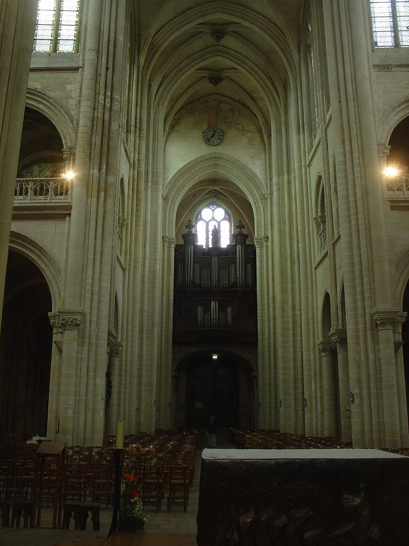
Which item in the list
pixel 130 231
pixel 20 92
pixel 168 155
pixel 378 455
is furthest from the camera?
pixel 168 155

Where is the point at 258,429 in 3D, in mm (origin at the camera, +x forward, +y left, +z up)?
(31344, -3074, -8828)

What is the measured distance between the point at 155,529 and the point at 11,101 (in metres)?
7.35

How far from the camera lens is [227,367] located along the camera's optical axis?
129 feet

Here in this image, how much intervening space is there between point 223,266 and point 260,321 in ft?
17.2

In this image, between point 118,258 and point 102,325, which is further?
point 118,258

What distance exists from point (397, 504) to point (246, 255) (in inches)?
1267

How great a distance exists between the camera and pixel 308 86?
25719 mm

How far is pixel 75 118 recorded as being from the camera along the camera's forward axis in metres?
19.2

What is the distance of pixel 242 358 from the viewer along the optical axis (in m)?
36.2

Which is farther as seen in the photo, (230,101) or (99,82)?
(230,101)

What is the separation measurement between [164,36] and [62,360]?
60.5 ft

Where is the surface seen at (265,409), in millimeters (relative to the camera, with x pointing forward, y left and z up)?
(31938, -3536, -7859)

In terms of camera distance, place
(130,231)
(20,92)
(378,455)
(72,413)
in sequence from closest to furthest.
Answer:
(378,455) < (20,92) < (72,413) < (130,231)

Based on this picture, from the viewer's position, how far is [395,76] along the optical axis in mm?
18781

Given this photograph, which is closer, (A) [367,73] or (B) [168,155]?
(A) [367,73]

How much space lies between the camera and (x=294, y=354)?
90.2 ft

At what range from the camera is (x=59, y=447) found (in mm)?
8586

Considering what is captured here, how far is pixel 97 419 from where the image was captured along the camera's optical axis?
56.1 feet

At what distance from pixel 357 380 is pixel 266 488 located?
11836 millimetres

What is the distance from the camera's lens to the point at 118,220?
21.4 m

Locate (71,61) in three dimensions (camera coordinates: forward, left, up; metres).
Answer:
(20.06, 4.82, 7.63)

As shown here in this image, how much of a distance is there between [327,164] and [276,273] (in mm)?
10700
